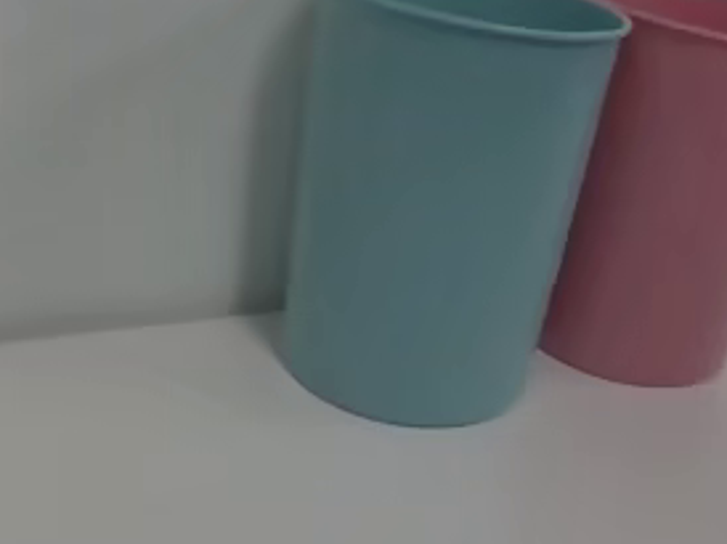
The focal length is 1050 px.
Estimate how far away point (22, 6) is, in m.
0.507
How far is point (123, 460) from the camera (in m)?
0.501
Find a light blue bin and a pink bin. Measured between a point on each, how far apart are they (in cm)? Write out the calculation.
Light blue bin: pixel (441, 157), depth ≈ 50.7 cm
Pink bin: pixel (699, 139), depth ≈ 58.7 cm
Difference in the image plane ≈ 14.7 cm
Depth difference = 58.7 - 50.7 = 8.0 cm
Straight-line distance = √(difference in the image plane² + depth difference²) = √(14.7² + 8.0²) = 16.7 cm
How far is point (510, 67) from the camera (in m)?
0.486
